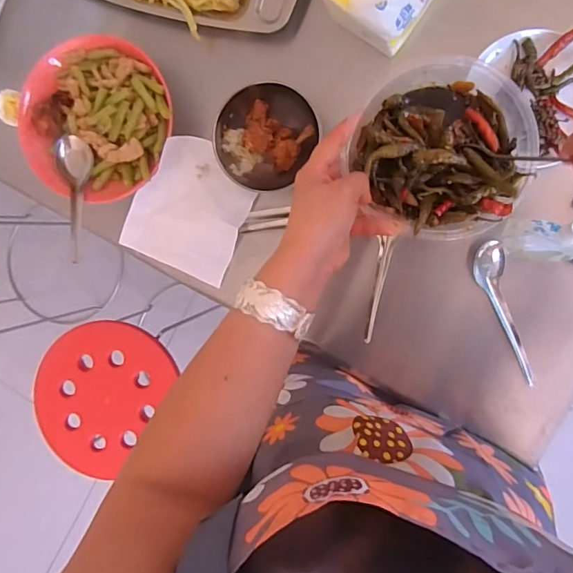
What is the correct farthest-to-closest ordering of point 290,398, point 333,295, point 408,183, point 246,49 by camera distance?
point 333,295 > point 246,49 > point 290,398 > point 408,183

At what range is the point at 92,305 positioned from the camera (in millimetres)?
1457

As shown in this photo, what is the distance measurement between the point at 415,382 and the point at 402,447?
266 mm

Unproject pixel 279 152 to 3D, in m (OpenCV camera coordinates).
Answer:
(-0.006, -0.156, 0.539)

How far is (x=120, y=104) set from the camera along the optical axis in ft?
1.852

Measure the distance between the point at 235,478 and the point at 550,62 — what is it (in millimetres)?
509

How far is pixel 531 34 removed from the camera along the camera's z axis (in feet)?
1.546

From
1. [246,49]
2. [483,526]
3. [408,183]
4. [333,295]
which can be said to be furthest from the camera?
[333,295]

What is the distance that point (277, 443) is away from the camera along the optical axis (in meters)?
0.459

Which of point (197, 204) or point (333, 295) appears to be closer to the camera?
point (197, 204)

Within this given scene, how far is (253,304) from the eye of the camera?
0.366 meters

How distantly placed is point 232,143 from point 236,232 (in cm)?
10.7

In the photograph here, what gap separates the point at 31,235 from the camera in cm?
148.0

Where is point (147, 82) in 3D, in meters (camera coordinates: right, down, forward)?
(-0.160, -0.242, 0.559)

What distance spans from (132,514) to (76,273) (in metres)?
1.247

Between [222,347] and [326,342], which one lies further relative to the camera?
[326,342]

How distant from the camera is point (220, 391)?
0.352m

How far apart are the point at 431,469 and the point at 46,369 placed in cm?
84.1

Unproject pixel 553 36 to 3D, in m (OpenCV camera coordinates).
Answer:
(0.289, -0.270, 0.463)

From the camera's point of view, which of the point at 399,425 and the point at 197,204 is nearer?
the point at 399,425

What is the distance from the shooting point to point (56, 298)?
1456 millimetres

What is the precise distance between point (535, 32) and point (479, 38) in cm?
10.0

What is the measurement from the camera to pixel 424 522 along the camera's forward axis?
228 millimetres
